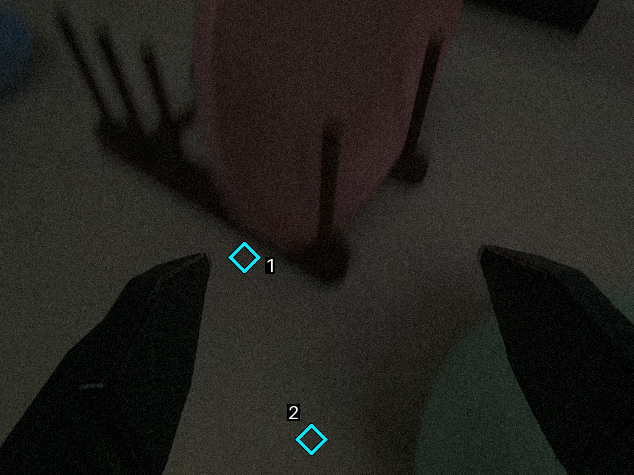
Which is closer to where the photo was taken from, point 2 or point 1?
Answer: Point 2.
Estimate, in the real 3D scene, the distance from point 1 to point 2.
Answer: Approx. 4.2 in.
